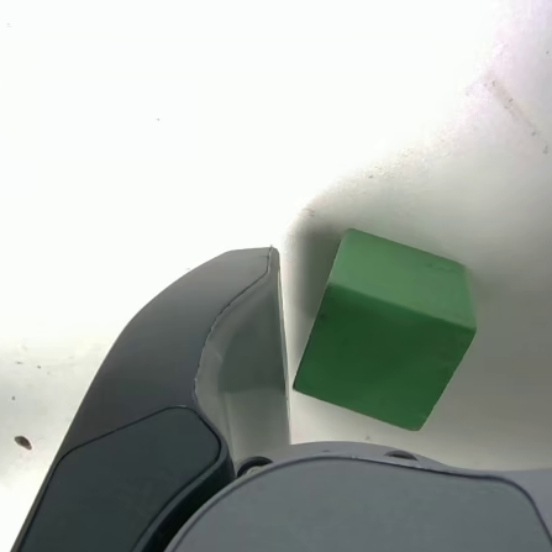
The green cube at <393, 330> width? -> 3.9 centimetres
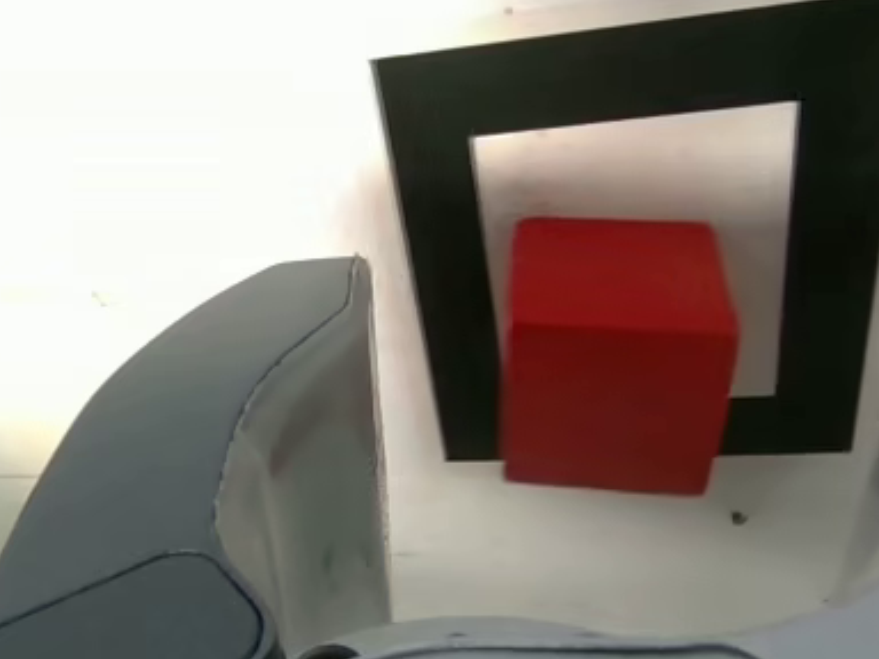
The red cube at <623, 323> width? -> 4.0 centimetres
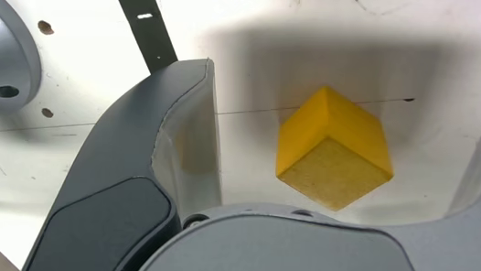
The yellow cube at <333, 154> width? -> 5.7 centimetres
